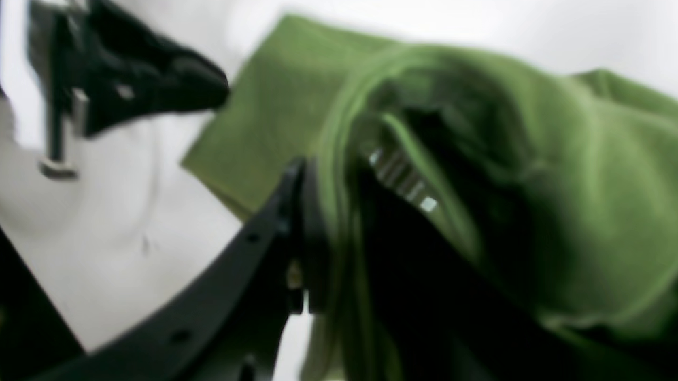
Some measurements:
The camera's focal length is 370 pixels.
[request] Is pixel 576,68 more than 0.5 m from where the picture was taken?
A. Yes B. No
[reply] B
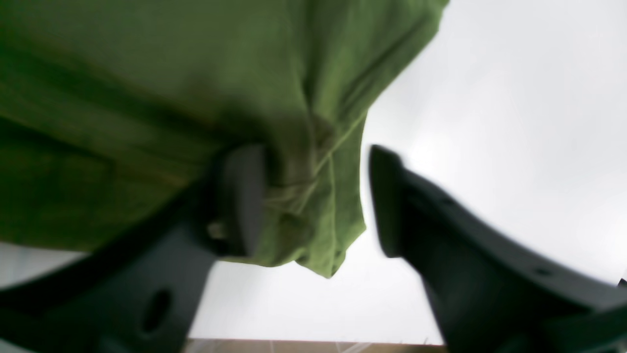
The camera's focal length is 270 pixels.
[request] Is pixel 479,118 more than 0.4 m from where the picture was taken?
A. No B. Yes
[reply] A
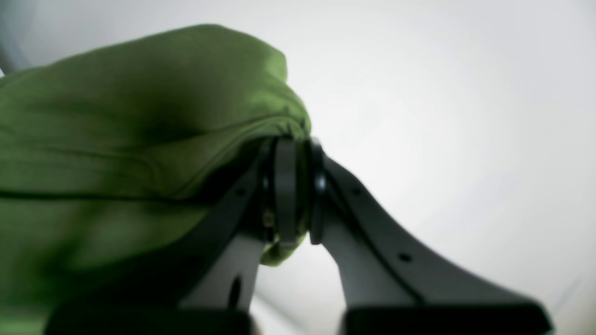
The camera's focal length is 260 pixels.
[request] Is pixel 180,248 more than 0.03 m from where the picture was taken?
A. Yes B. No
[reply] A
